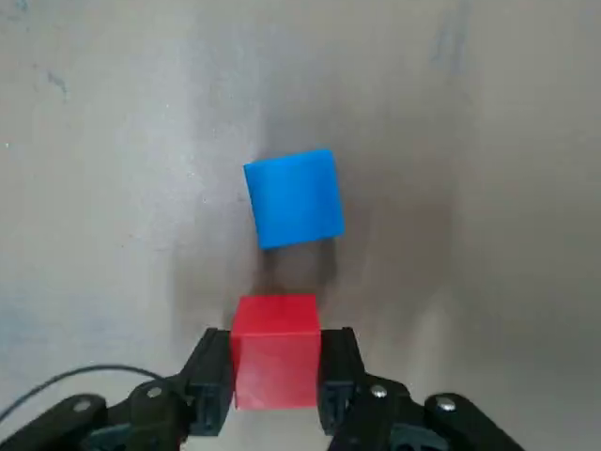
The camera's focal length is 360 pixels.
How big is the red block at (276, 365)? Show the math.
True size ≈ 4.4 cm
Opposite edges: (273, 296), (278, 407)
Apparent size = sqrt((278 - 273)^2 + (407 - 296)^2) = 111 px
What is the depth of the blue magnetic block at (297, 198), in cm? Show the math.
True size ≈ 3.4 cm
Opposite edges: (253, 207), (338, 191)
Apparent size = sqrt((338 - 253)^2 + (207 - 191)^2) = 86 px
Depth = focal length * true size / apparent size = 360 * 3.4 / 86 = 14.2 cm
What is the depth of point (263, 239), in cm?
14.6
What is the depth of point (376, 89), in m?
0.171
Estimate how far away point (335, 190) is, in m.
0.144
